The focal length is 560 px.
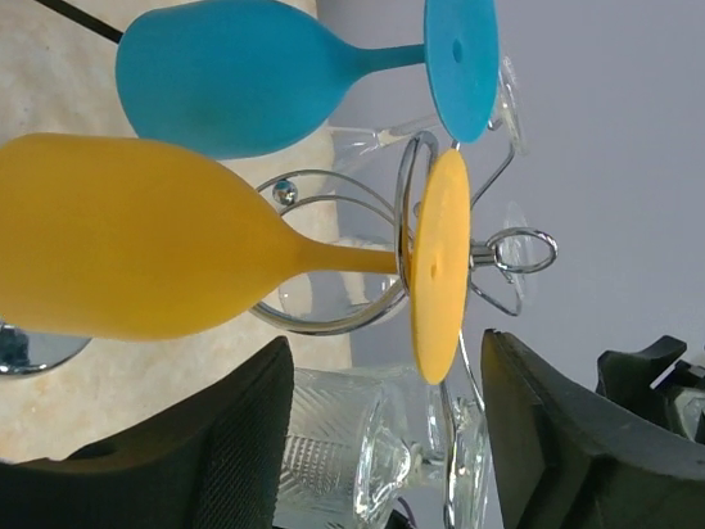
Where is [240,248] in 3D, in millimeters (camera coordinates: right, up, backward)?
(-38, 5, -194)

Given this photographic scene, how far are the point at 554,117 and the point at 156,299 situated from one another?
2.398 feet

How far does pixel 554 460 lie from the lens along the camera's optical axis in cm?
8.2

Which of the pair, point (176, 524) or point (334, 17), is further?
point (334, 17)

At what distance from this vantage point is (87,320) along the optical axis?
0.208 m

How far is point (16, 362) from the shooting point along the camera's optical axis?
15.28 inches

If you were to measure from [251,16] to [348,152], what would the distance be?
679mm

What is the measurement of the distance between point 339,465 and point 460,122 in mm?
148

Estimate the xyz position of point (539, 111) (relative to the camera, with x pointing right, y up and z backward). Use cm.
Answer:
(27.6, 22.5, -79.8)

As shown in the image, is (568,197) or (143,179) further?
(568,197)

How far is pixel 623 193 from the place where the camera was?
76.1 cm

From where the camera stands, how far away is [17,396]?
1.335 ft

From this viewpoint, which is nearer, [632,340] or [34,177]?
[34,177]

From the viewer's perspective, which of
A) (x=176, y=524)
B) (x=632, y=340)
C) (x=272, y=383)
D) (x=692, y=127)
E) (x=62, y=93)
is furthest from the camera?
(x=632, y=340)

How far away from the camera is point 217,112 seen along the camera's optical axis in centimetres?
24.9

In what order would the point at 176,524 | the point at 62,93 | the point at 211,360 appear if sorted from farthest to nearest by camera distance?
the point at 211,360 > the point at 62,93 > the point at 176,524

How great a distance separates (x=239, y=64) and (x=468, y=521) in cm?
21.1

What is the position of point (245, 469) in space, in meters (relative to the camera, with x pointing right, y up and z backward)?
(-0.019, -0.036, -0.099)

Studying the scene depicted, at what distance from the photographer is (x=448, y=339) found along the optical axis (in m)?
0.189

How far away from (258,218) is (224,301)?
0.031 metres

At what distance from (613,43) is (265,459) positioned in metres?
0.812

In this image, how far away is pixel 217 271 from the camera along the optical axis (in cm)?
19.4

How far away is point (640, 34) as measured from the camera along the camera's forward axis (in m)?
0.726
